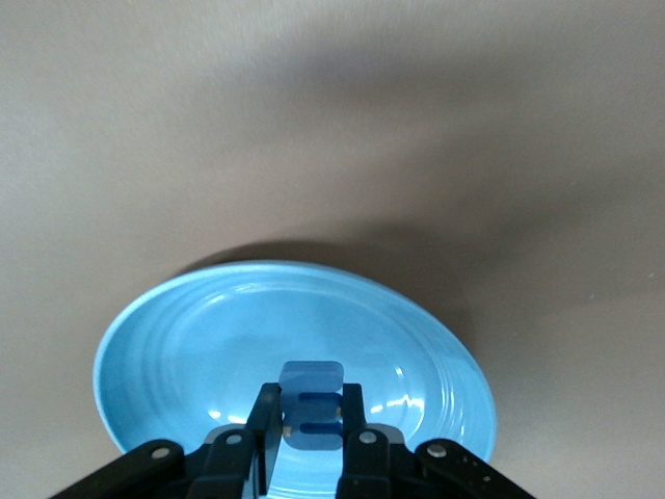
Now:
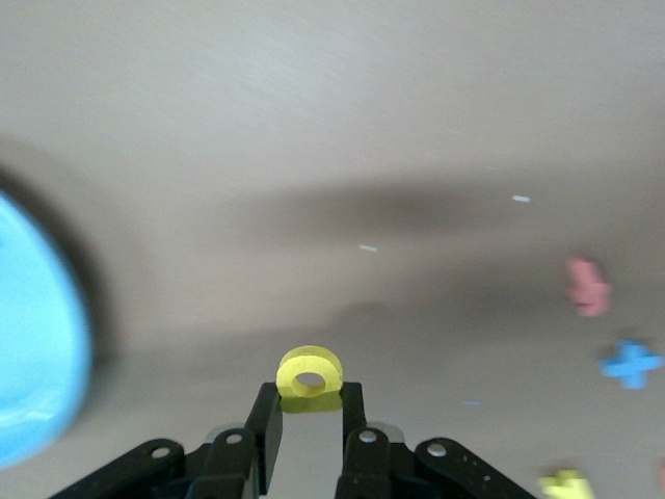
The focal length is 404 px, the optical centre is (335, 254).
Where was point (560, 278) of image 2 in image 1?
out of view
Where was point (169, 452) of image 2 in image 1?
on the gripper
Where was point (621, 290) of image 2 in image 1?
out of view
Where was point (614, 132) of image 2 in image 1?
out of view
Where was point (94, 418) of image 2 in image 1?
hidden
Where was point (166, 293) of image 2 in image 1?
[554, 351]
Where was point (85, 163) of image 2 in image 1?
[463, 227]
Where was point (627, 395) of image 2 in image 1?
out of view
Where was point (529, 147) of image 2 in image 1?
out of view
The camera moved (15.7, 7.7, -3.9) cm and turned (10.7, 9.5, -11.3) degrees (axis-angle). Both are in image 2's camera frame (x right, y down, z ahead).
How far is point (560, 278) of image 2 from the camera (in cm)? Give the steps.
In image 1: out of view, so can't triangulate
Depth by eye ≈ 22.7 cm
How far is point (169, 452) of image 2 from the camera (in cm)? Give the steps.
In image 1: it moves with the camera, so can't triangulate
Depth by eye ≈ 10.9 cm
